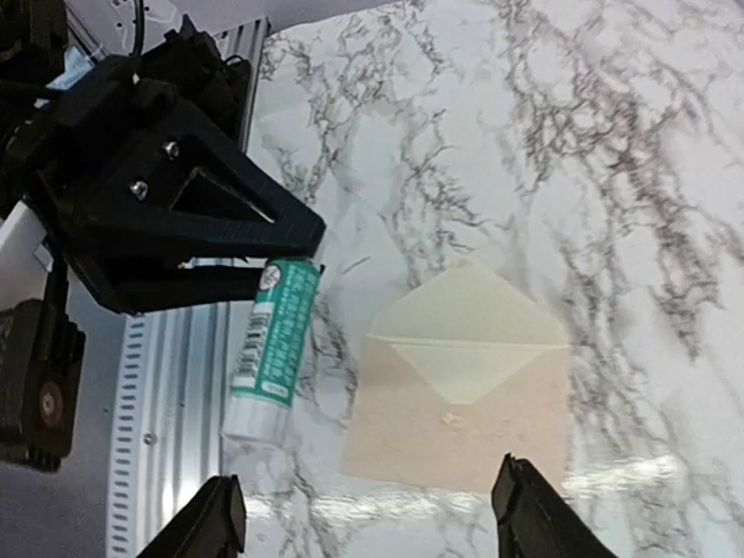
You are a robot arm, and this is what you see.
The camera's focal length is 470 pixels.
- Would moving the gripper to the right take it away from the envelope @ 451,441? (Y/N)
- N
- which direction should the gripper slide sideways so it gets closer to the slotted metal rail @ 161,400?
- Left
